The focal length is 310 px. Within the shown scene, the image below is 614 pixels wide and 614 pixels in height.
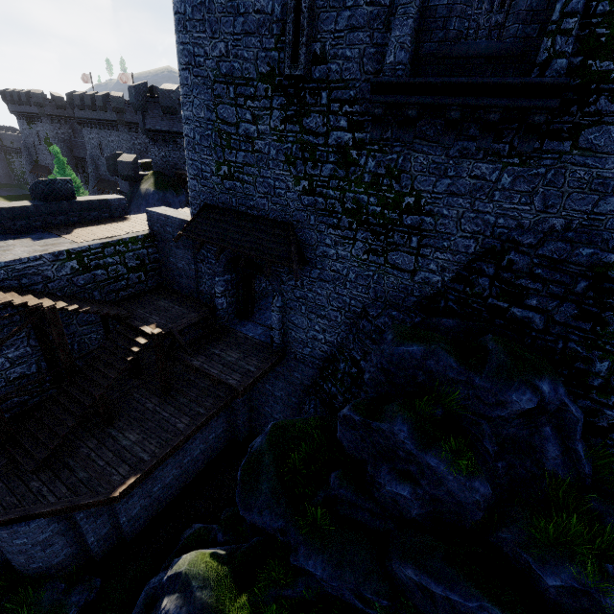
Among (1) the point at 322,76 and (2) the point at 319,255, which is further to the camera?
(2) the point at 319,255

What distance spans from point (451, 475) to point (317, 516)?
13.5ft

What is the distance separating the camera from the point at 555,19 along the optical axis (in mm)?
6102

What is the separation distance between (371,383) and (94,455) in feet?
33.2

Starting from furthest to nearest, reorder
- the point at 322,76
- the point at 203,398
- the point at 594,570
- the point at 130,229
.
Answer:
1. the point at 130,229
2. the point at 203,398
3. the point at 322,76
4. the point at 594,570

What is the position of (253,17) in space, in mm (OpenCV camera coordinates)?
(-1581, -8590, 9117)

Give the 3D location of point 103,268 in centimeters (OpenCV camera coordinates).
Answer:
(-884, -168, 1330)

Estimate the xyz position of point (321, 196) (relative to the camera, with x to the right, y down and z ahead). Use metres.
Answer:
(0.49, -3.65, 10.11)

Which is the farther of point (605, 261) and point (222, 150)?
point (222, 150)

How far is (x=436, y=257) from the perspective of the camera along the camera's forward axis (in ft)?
29.7

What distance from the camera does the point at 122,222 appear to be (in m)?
15.8

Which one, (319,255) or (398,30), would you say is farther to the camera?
(319,255)

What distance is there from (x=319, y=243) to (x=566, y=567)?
392 inches

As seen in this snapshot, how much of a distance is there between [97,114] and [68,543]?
50260mm

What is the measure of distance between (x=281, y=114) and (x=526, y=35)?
6.40 metres

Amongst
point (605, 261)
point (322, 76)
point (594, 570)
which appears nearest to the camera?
point (594, 570)

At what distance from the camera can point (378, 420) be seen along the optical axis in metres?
8.05

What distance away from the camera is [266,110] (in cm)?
998

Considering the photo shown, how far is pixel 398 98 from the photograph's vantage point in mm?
7641

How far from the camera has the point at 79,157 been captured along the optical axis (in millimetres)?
52656

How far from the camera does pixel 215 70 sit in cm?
1036

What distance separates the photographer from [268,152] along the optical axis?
10.5m

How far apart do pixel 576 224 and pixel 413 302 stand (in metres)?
4.35
